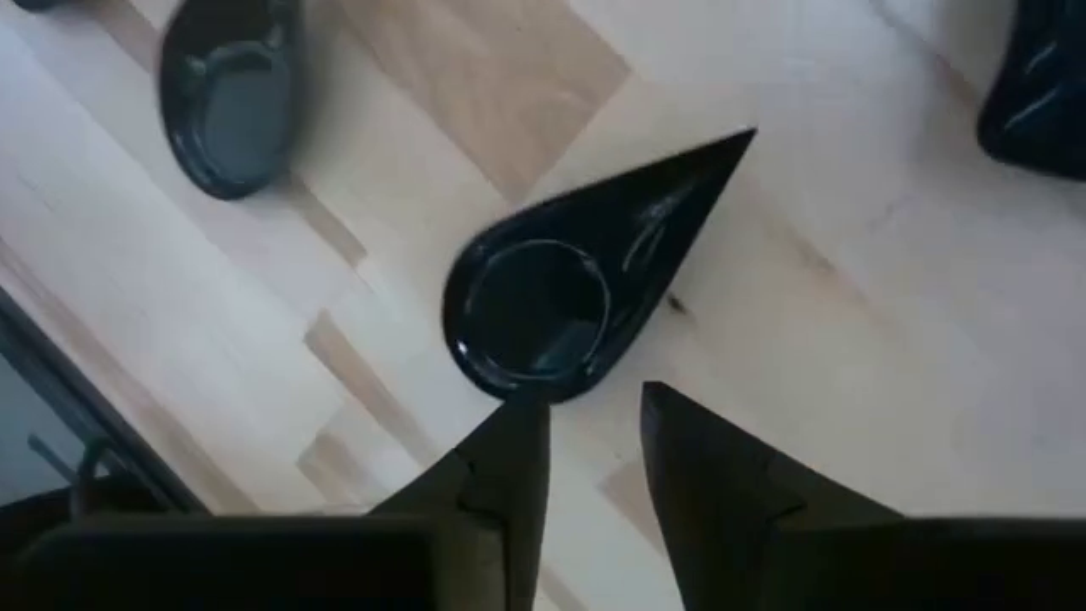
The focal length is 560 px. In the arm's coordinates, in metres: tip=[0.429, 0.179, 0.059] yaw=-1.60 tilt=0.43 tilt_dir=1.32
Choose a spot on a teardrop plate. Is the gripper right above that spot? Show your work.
Teardrop plate: pixel (569, 280)
Going straight down, the gripper lands at: (651, 336)
Error right in the picture ~ -0.018 m
Error up in the picture ~ 0.016 m
Picture right, in the arm's axes = (cos(yaw), sin(yaw)) = (cos(-1.60), sin(-1.60)) = (-0.029, -1.000)
Picture up, in the arm's axes = (-sin(yaw), cos(yaw)) = (1.000, -0.029)
Move = error right * picture right + error up * picture up = -0.018 * (-0.029, -1.000) + 0.016 * (1.000, -0.029) = (0.017, 0.018) m
New position = tip + move = (0.429, 0.179) + (0.017, 0.018) = (0.446, 0.197) m
Length of the move = sqrt(0.017**2 + 0.018**2) = 0.025 m
Lined up (within 0.02 m)? 0.025 >= 0.02, so no
